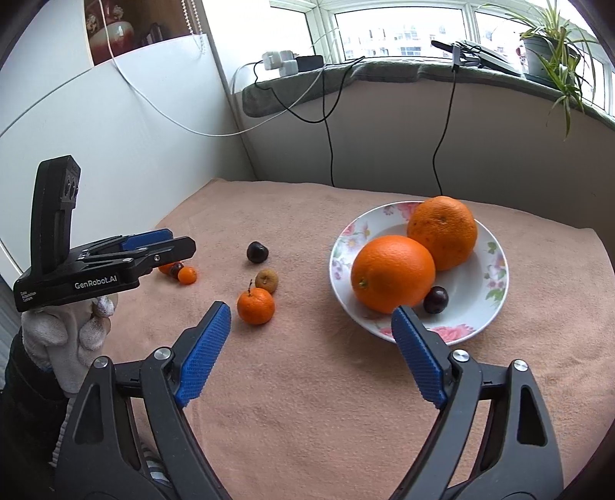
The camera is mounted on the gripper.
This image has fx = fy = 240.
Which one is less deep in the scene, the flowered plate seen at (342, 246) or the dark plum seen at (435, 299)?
dark plum

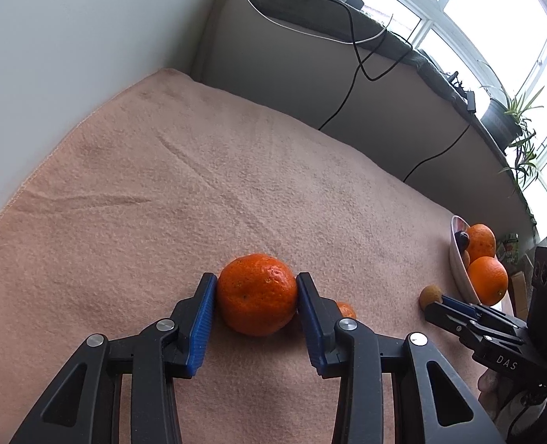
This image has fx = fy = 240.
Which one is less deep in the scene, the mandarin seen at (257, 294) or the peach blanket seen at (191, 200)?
mandarin

